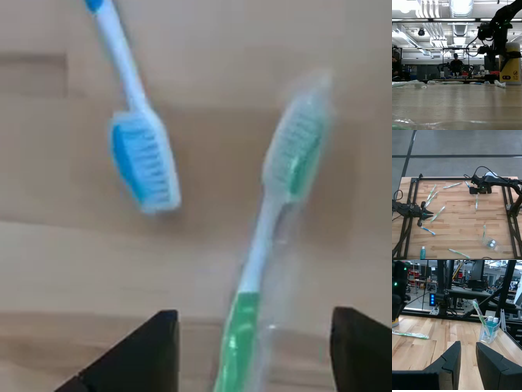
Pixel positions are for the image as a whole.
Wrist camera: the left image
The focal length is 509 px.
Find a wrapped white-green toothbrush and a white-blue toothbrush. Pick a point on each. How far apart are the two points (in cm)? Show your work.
Wrapped white-green toothbrush: pixel (243, 333), depth ≈ 18.2 cm
White-blue toothbrush: pixel (130, 122), depth ≈ 15.6 cm
Difference in the image plane ≈ 7.8 cm
Depth difference = 18.2 - 15.6 = 2.6 cm
Distance = √(difference in the image plane² + depth difference²) = √(7.8² + 2.6²) = 8.2 cm
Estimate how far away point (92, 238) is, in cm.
18.1
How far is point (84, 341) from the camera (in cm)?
19.1
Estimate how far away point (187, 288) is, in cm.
18.2
